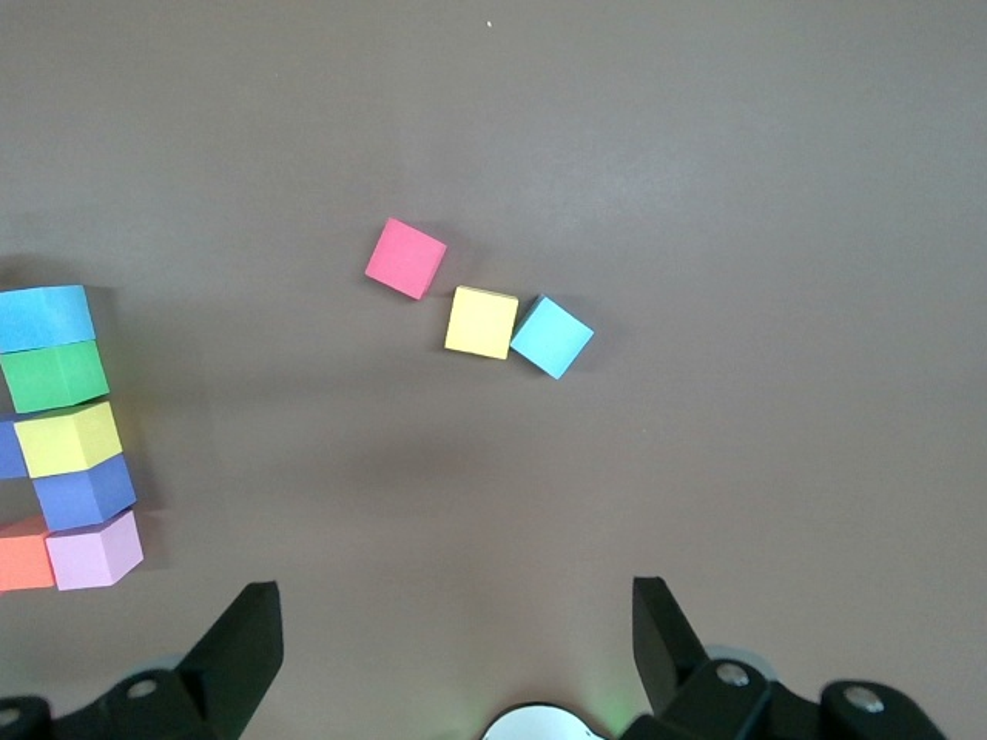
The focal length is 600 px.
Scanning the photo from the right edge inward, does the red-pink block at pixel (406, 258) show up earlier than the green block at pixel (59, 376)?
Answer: yes
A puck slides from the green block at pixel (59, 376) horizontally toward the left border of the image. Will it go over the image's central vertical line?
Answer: no
